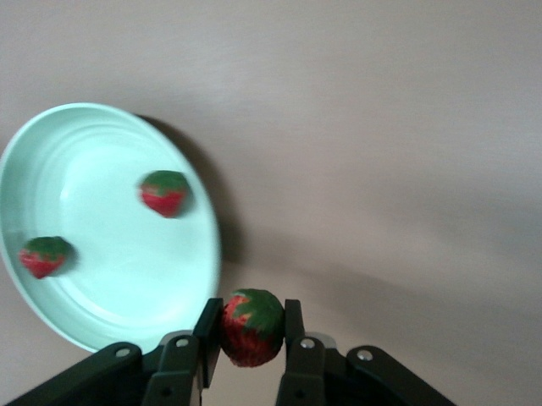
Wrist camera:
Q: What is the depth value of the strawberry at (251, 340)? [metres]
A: 0.131 m
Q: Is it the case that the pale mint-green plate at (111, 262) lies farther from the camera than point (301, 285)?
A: yes
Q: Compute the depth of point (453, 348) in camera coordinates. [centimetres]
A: 21.5 cm
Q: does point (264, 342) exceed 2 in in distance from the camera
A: yes
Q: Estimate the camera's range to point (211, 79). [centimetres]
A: 22.3 cm
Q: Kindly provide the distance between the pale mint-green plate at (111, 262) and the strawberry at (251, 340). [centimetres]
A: 19.1 cm
